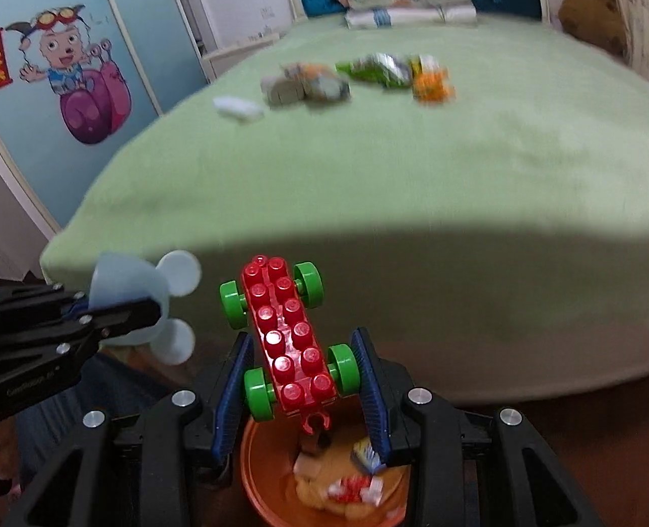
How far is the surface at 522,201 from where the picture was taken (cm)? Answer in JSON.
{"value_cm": 18.8}
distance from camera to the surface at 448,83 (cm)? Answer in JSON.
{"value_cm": 39.2}
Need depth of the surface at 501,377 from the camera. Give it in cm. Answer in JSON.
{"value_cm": 40.3}
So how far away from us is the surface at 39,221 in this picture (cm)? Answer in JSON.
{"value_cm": 76.7}
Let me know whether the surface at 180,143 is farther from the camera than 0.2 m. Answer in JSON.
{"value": true}
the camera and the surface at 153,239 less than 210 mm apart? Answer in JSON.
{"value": false}
